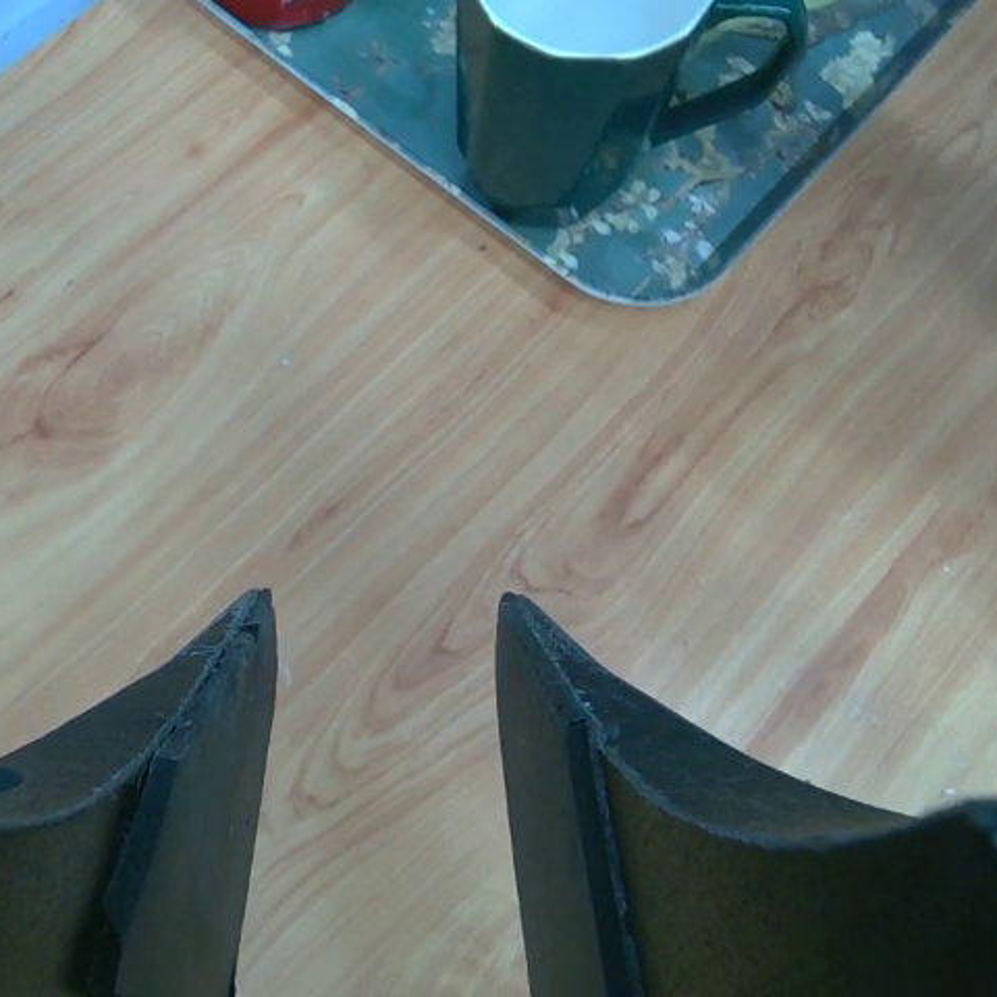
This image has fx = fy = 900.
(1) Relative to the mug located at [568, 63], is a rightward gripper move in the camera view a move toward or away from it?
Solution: toward
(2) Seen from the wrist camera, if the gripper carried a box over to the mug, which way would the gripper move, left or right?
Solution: right
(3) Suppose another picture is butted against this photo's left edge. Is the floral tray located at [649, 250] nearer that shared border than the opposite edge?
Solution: no
